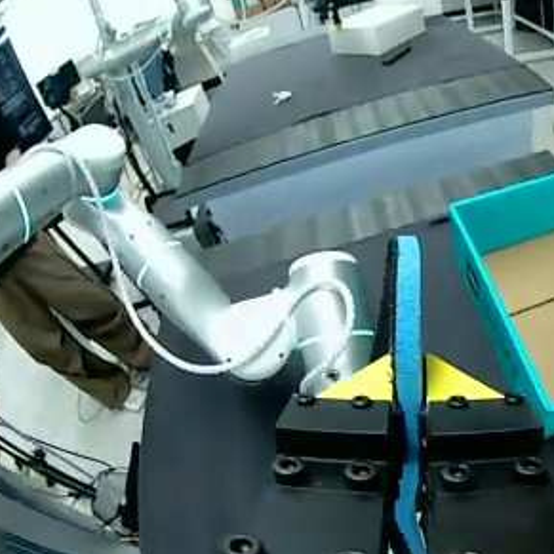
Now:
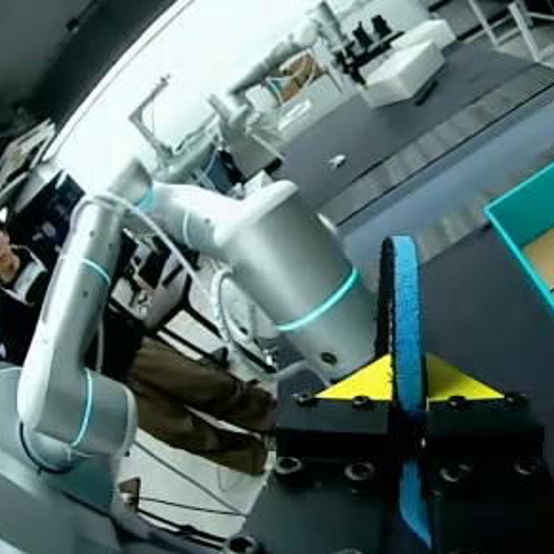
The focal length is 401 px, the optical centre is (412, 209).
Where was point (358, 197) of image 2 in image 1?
[295, 142]
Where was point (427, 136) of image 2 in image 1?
[387, 100]
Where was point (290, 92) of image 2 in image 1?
[253, 12]
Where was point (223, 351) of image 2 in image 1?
[108, 265]
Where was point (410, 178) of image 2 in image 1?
[357, 139]
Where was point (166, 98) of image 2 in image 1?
out of view
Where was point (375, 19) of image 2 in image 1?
out of view
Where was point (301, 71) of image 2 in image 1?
out of view
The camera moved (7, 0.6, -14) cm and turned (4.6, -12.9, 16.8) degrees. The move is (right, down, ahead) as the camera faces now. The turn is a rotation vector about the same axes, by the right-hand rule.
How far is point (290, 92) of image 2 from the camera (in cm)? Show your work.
Same point in image 1: (253, 12)
Lens distortion: too large to triangulate
Depth ~ 422.9 cm
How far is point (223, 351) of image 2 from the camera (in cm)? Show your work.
Same point in image 1: (108, 265)
Lens distortion: too large to triangulate
Depth ~ 255.3 cm
